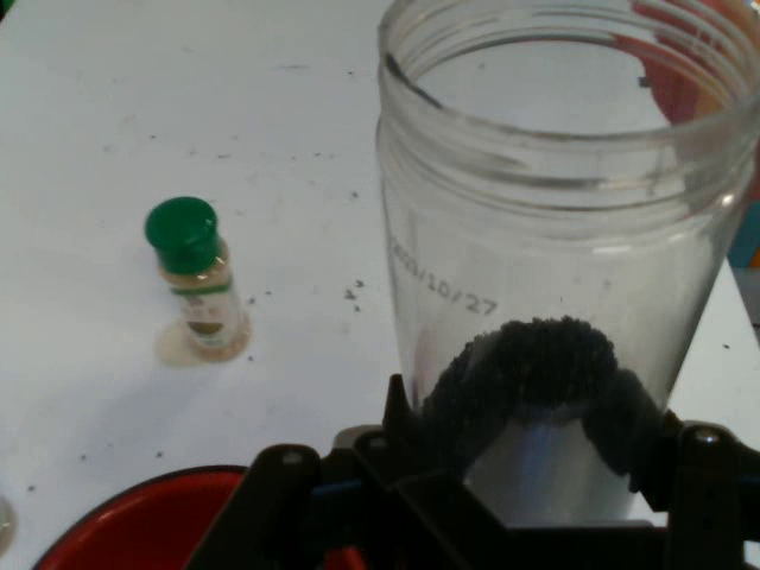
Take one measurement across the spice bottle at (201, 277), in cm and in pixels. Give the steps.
Physical size ≈ 3.2 cm
Edges: (171, 290), (229, 267)
Size in the image = sqrt((229 - 171)^2 + (290 - 267)^2) = 62 px
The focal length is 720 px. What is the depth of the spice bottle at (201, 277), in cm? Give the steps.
Depth = focal length * physical size / size in the image = 720 * 3.2 / 62 = 37.2 cm
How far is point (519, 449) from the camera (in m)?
0.144
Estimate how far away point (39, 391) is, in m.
0.421
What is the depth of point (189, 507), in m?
0.319
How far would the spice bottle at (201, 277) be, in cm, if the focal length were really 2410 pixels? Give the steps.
Depth = focal length * physical size / size in the image = 2410 * 3.2 / 62 = 124.4 cm
